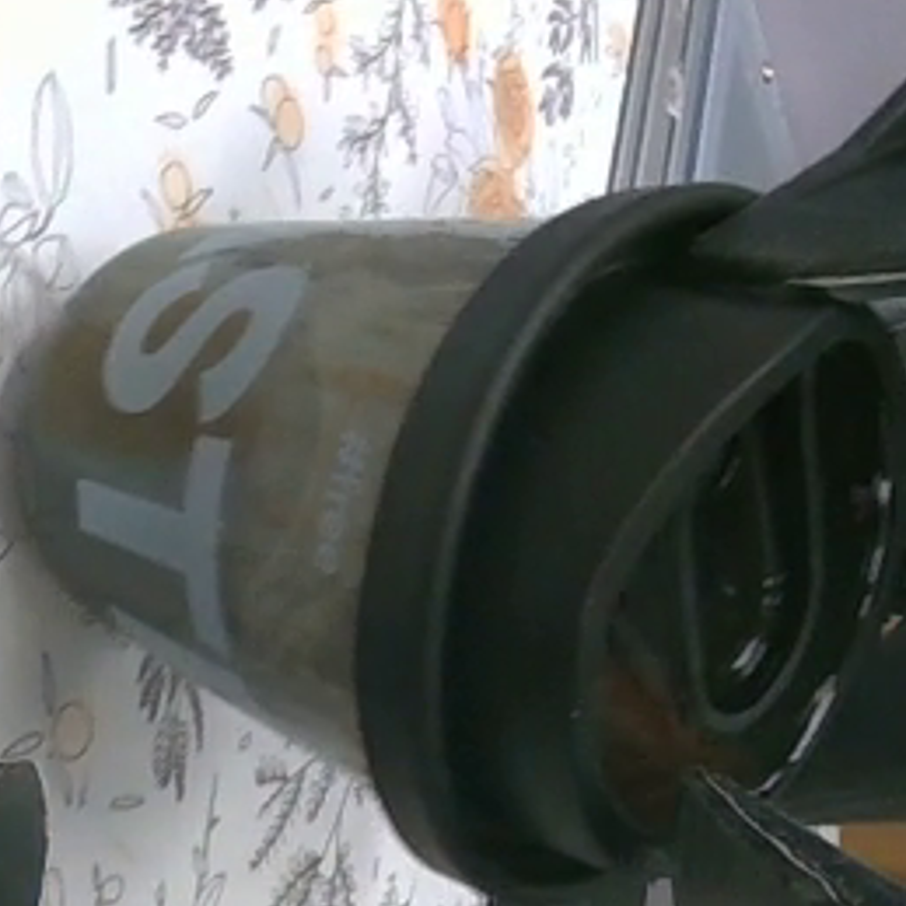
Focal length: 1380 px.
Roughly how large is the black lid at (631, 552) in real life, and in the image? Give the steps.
Real size ≈ 7.7 cm
Edges: (583, 877), (686, 189)
Apparent size = √((686 − 583)² + (877 − 189)²) = 696 px
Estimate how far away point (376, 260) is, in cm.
15.7
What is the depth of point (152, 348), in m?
0.177
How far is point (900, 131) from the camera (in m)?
0.158
